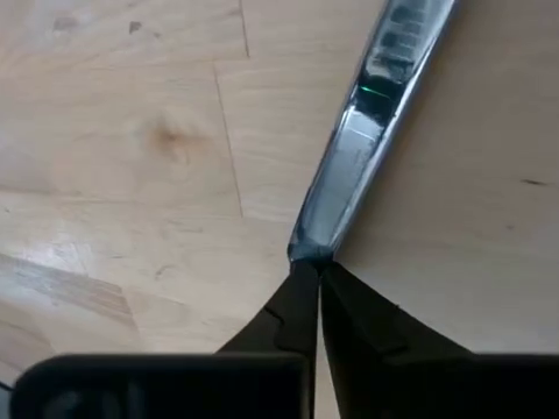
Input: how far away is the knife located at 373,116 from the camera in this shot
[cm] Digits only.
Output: 8.9
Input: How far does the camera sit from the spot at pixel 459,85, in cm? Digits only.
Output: 8.5
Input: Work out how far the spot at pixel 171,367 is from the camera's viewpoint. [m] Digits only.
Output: 0.035
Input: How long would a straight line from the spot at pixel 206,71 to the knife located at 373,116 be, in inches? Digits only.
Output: 2.1
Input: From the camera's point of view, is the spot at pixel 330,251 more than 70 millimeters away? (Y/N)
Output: Y
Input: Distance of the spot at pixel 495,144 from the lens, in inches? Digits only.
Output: 3.4
